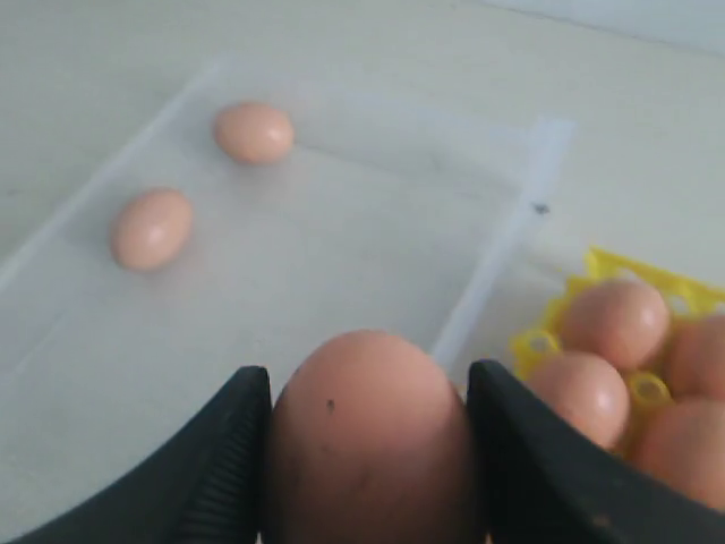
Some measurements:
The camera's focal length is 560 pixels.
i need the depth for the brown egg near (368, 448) That's 3.6 inches.
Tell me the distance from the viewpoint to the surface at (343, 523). About 3.5 inches.
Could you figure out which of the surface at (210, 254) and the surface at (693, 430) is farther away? the surface at (210, 254)
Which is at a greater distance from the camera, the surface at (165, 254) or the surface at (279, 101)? The surface at (279, 101) is the more distant one.
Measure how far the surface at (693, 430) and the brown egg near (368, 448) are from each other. About 6.8 inches.
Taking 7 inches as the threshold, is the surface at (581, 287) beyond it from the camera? yes
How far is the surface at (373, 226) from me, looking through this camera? It's about 14.3 inches away.
